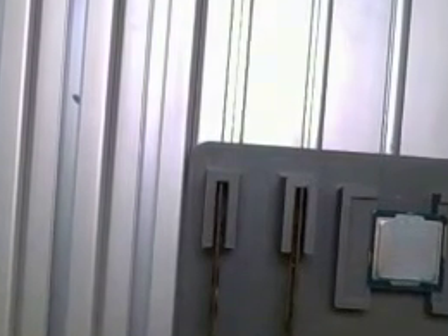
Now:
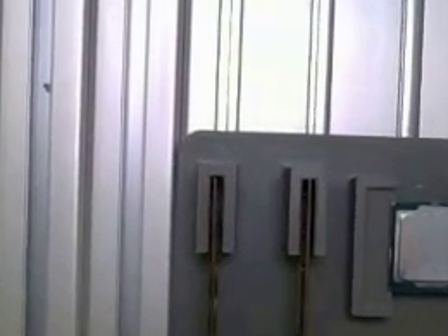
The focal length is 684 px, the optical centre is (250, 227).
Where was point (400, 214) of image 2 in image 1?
[380, 221]
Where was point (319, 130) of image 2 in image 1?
[313, 144]
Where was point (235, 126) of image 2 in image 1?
[239, 138]
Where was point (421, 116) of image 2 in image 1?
[402, 135]
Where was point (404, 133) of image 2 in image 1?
[386, 150]
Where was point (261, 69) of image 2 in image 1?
[263, 90]
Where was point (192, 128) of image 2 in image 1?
[201, 139]
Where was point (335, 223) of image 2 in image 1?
[323, 226]
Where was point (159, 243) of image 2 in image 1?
[169, 238]
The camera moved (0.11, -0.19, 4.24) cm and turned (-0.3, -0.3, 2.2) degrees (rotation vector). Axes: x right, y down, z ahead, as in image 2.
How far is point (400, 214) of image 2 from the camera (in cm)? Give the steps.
Same point in image 1: (380, 221)
Lens distortion: small
Corrected for the turn = (380, 221) rotated by (0.3, 0.3, -2.2) degrees = (383, 212)
Disparity in x = 383 - 400 = -17 px
Pixels from centre = 383 - 250 = 133 px
Depth = (focal length * move right - pixels from centre * move ahead) / disparity = (684 * 0.11 - 133 * 4.24) / (-17) = (75.24 - 563.92) / (-17) = -488.68 / (-17) = 28.7 cm
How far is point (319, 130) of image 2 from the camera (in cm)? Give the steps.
Same point in image 1: (313, 144)
Lens distortion: small
Corrected for the turn = (313, 144) rotated by (0.3, 0.3, -2.2) degrees = (313, 138)
Disparity in y = 138 - 130 = 8 px, too small to triangulate
Estimated depth: about 29.2 cm
